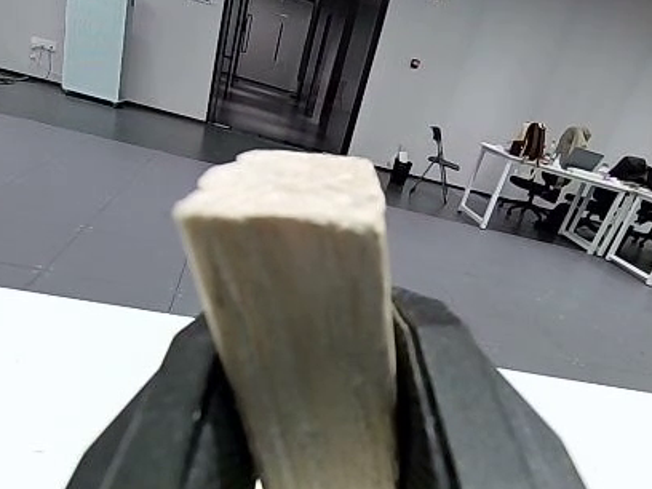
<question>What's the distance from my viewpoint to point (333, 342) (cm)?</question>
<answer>6.4</answer>
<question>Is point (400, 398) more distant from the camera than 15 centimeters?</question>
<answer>no</answer>
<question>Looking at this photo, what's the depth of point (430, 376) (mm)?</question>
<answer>60</answer>
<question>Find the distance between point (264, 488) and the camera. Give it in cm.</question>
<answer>7.7</answer>
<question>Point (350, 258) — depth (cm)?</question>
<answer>6.1</answer>
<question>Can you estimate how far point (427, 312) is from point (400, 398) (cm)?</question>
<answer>1.4</answer>
